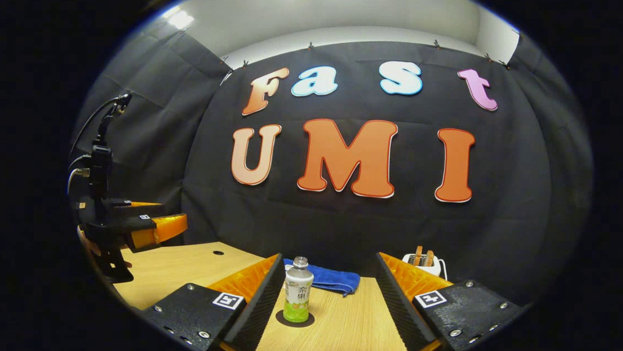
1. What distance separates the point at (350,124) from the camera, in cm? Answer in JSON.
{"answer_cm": 61.2}
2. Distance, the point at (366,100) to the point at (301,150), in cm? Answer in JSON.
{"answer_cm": 33.3}
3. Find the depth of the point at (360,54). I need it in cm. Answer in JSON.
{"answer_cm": 67.5}
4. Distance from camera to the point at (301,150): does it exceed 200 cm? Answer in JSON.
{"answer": false}
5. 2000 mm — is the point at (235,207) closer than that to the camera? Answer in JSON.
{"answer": true}
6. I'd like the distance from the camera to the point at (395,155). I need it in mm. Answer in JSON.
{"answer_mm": 531}
